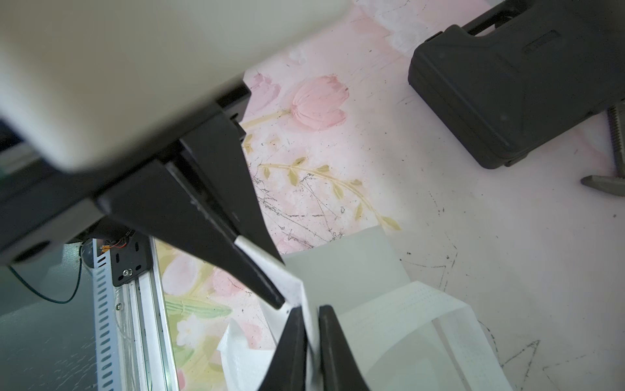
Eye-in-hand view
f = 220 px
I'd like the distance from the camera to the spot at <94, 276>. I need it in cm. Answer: Roughly 38.7cm from the viewpoint.
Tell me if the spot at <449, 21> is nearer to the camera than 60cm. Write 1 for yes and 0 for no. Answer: 1
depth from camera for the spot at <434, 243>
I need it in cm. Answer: About 29.1cm from the camera.
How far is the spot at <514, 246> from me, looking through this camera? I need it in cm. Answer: The camera is 27.0cm from the spot at <514, 246>.
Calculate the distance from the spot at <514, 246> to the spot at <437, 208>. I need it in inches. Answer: It's about 3.7in.
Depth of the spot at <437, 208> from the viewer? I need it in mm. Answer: The camera is 302mm from the spot at <437, 208>.
